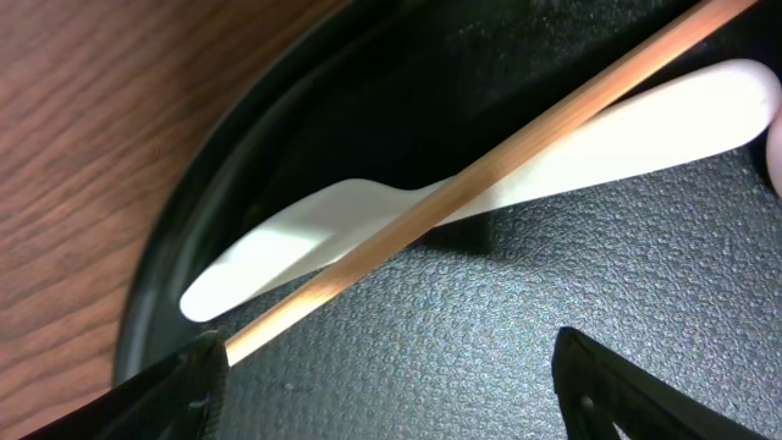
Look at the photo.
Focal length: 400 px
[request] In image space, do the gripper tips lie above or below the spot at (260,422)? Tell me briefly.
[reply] In the photo, the gripper tips are above the spot at (260,422).
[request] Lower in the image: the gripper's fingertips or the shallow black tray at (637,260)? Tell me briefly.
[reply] In the image, the gripper's fingertips appear lower than the shallow black tray at (637,260).
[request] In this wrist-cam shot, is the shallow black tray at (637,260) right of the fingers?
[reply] yep
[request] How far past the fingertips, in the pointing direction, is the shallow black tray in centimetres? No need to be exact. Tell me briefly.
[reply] Close to 3 centimetres.
